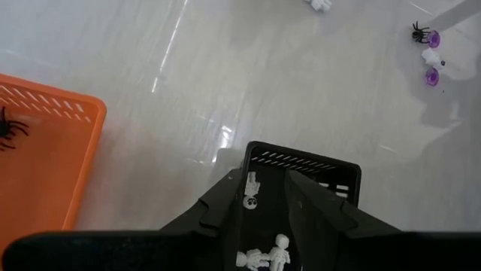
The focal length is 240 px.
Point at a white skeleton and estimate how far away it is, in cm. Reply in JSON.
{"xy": [278, 254], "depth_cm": 23.1}
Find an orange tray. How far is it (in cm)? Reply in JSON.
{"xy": [46, 166], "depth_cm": 18.8}
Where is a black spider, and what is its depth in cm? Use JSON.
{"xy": [7, 124], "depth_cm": 18.1}
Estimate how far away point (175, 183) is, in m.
0.222
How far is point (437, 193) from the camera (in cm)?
32.0
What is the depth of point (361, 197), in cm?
28.2
